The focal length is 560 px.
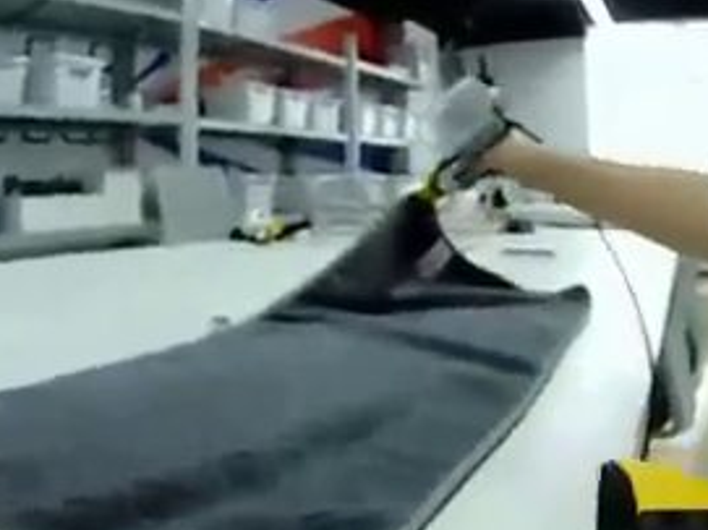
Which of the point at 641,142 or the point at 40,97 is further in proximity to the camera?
the point at 641,142

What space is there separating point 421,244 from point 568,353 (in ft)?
0.915

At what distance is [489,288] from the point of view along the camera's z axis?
28.95 inches

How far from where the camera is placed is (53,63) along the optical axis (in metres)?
2.088

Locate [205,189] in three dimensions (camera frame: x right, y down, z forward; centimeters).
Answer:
(-72.4, -36.9, 262.2)

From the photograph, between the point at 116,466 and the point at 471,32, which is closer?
the point at 116,466

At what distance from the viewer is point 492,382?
0.440 metres

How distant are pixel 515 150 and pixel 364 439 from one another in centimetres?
39.0

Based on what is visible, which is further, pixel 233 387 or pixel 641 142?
pixel 641 142

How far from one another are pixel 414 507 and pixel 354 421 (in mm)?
109

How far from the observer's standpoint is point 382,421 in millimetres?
370

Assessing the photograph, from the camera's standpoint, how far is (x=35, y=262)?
1063 mm

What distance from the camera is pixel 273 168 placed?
13.702ft

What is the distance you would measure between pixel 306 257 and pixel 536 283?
21.04 inches

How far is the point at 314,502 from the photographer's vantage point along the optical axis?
0.268 metres

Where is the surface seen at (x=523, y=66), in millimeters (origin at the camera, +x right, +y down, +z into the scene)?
(2027, -2245, 5947)

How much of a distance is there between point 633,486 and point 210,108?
3526 mm

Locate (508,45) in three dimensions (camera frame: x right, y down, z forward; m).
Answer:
(1.890, -2.539, 6.039)

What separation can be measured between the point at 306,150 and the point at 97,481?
4.249m

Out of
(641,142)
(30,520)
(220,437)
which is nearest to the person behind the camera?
(30,520)

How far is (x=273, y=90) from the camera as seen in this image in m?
3.325

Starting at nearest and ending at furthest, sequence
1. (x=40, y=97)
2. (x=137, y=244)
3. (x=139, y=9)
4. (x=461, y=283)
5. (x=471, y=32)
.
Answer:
(x=461, y=283) → (x=40, y=97) → (x=139, y=9) → (x=137, y=244) → (x=471, y=32)

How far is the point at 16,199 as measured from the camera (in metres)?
2.230
